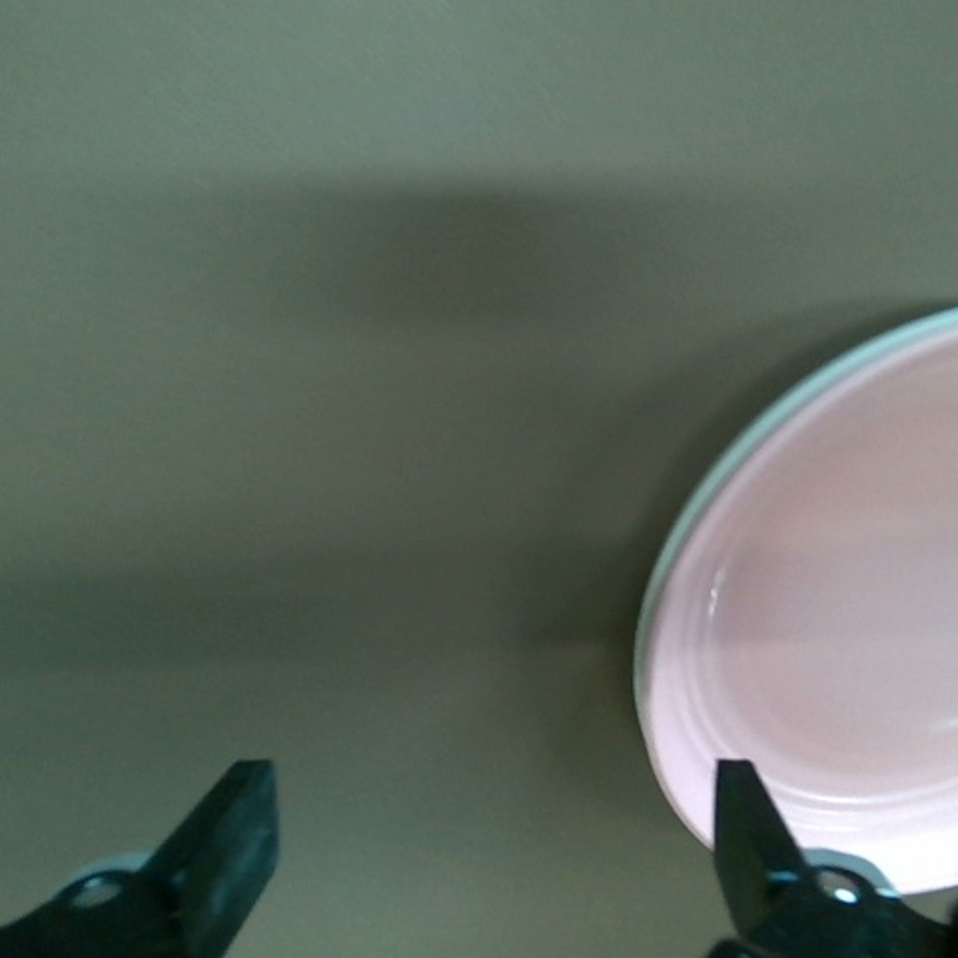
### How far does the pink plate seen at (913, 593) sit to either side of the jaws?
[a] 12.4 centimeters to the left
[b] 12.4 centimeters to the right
b

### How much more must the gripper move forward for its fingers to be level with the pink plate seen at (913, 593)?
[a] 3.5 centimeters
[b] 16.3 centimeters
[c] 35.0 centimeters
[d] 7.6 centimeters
d

